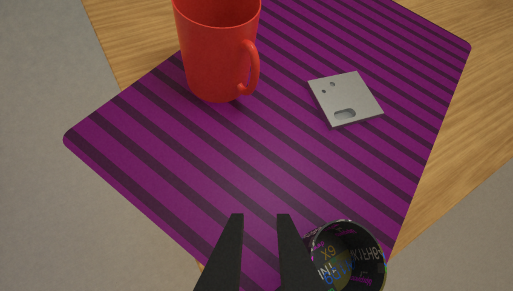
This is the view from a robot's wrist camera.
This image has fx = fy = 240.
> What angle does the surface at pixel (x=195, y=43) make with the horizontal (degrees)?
about 90°
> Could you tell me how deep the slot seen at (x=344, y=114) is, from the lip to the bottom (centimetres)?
about 0.9 cm
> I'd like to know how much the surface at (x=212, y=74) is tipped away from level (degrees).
about 89°
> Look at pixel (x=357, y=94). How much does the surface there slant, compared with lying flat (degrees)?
about 0°
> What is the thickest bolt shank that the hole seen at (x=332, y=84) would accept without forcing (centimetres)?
about 0.9 cm
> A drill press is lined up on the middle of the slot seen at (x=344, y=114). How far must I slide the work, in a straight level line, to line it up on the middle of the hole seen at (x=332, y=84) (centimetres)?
about 5.5 cm
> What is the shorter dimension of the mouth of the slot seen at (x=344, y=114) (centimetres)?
about 1.6 cm
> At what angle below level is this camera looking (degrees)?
about 63°
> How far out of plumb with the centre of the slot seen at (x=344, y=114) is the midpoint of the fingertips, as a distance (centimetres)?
about 22.6 cm
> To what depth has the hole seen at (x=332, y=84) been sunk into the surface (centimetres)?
about 0.4 cm
